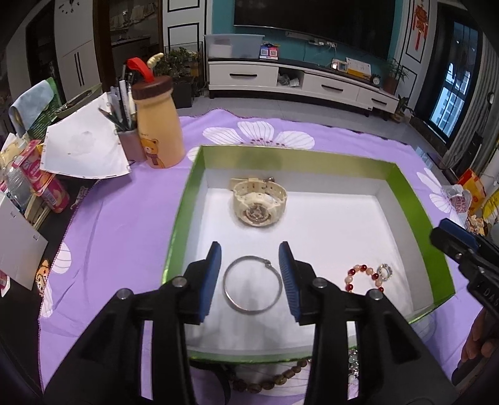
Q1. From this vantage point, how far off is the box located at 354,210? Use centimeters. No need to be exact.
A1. 25 centimeters

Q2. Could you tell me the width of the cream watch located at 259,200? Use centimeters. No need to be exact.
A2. 6 centimeters

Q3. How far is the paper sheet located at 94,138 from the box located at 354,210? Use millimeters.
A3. 436 millimeters

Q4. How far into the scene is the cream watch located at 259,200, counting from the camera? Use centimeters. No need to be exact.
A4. 20 centimeters

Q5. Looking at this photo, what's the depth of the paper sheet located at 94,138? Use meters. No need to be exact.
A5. 0.24 meters

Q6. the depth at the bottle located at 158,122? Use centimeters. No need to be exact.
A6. 24 centimeters

